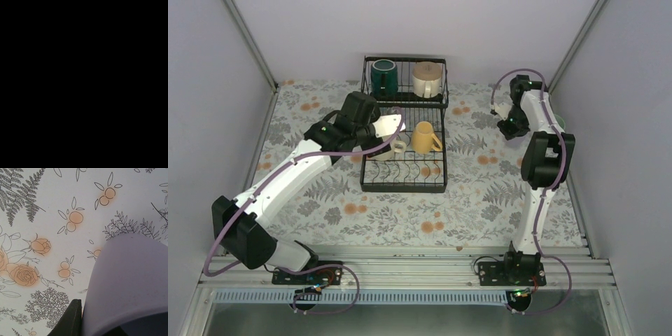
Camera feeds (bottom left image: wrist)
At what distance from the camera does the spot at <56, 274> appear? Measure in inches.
~6.4in.
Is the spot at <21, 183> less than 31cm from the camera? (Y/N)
Y.
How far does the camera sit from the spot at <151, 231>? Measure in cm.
~15.1cm.
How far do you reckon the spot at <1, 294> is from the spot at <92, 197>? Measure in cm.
~14.4cm.
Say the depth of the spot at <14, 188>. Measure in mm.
~126mm.
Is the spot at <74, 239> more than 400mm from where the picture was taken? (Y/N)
N.
